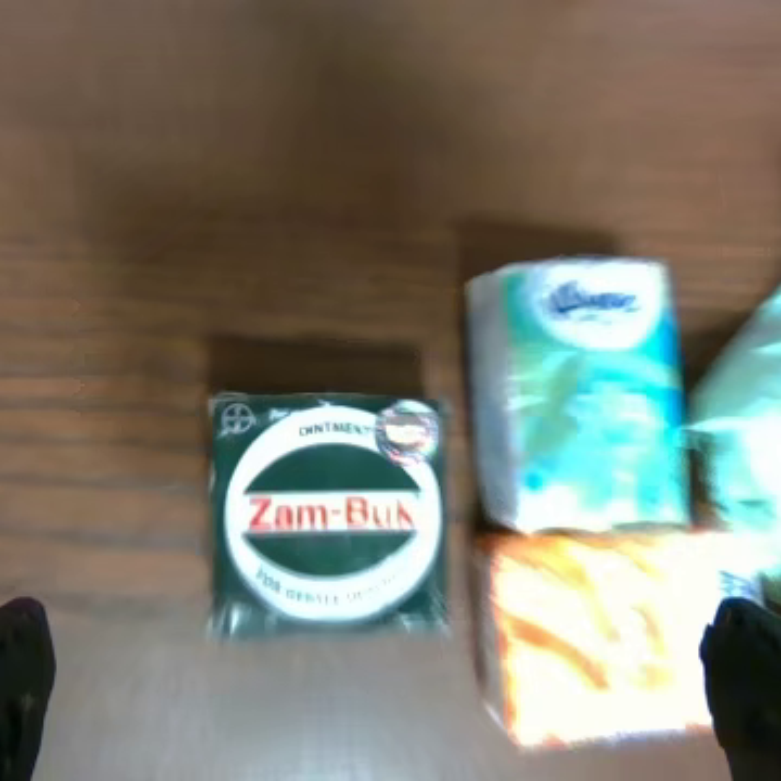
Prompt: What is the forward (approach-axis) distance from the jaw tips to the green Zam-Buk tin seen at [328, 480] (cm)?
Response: about 8.4 cm

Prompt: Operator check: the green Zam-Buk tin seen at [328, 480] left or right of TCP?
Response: left

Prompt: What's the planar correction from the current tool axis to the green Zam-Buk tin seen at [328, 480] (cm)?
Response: left by 1.1 cm, down by 3.0 cm

